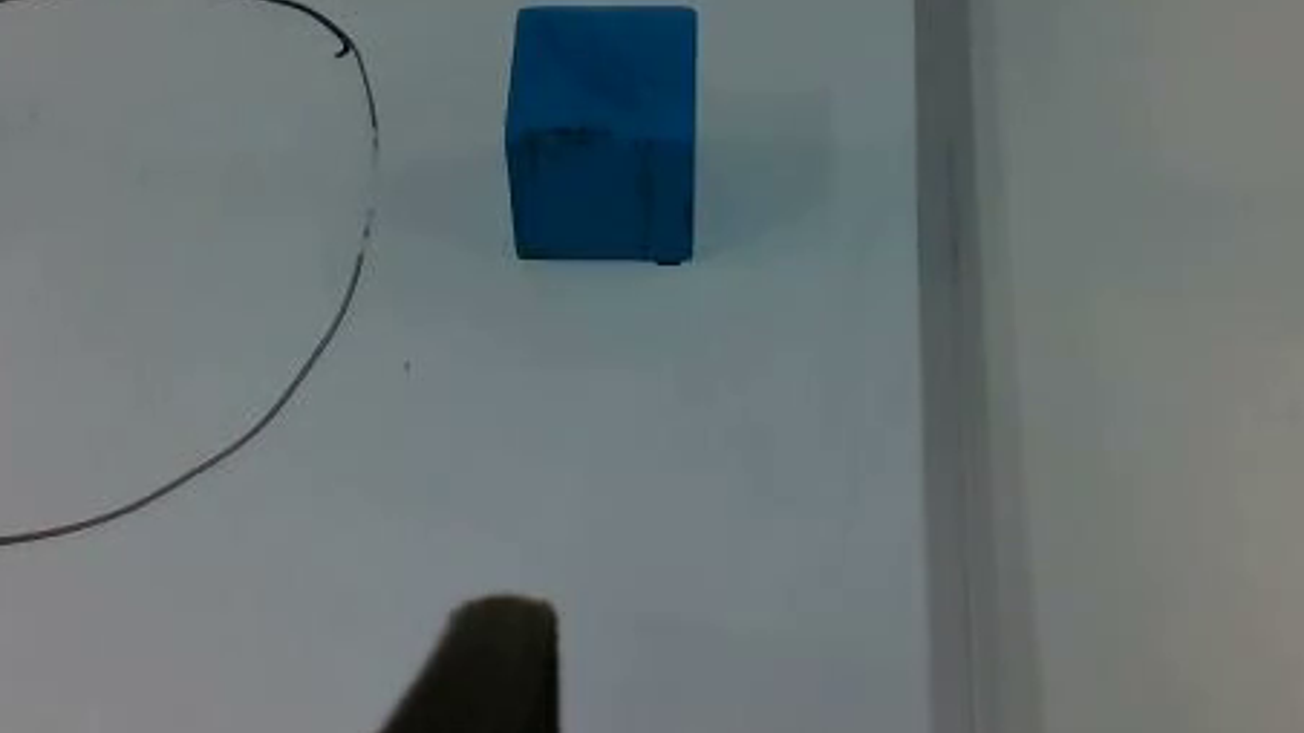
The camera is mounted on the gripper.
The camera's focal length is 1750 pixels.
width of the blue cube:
5cm.
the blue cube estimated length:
7cm.
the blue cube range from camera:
45cm.
